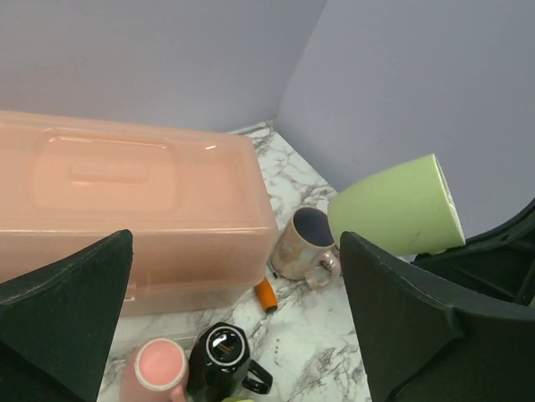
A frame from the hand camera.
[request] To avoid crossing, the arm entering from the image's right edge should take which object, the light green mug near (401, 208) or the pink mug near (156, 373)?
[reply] the light green mug
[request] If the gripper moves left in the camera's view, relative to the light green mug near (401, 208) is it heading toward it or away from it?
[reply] away from it
